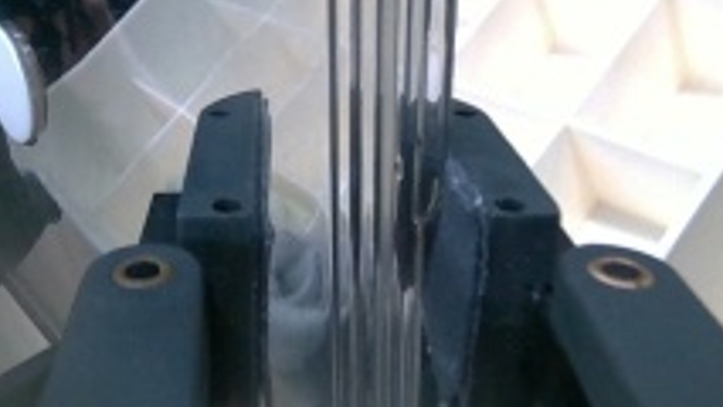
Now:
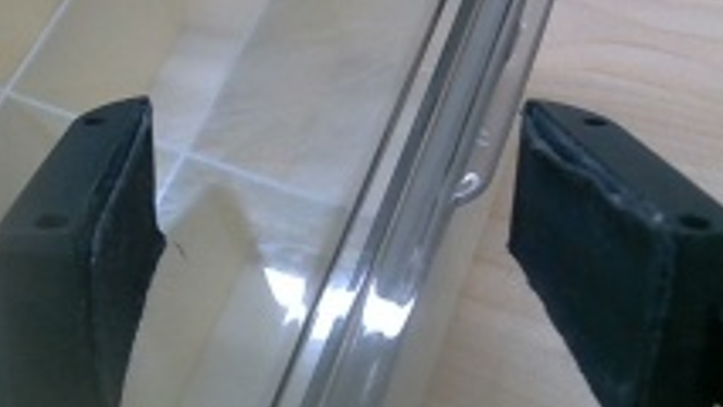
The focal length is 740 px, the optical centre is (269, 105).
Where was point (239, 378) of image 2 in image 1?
hidden
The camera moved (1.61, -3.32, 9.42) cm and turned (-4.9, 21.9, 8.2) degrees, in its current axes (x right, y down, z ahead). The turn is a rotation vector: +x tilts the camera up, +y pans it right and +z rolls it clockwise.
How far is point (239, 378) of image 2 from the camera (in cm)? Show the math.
Match in image 1: hidden, so can't triangulate
Depth ~ 17.6 cm
